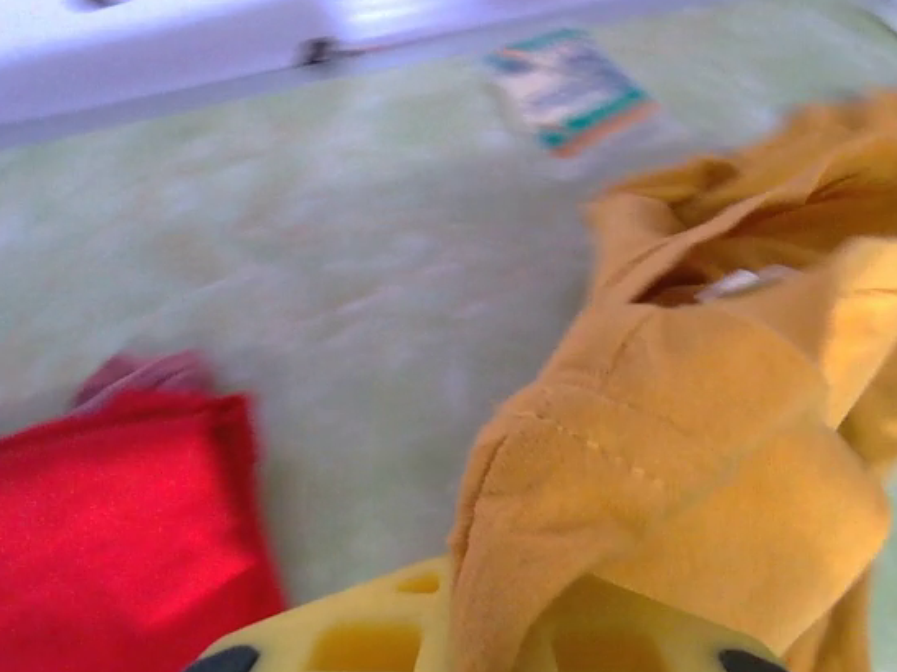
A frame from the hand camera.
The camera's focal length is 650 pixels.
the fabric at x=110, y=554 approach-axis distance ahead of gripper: 13 centimeters
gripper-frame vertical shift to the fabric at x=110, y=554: Down by 15 centimeters
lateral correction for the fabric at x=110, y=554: Left
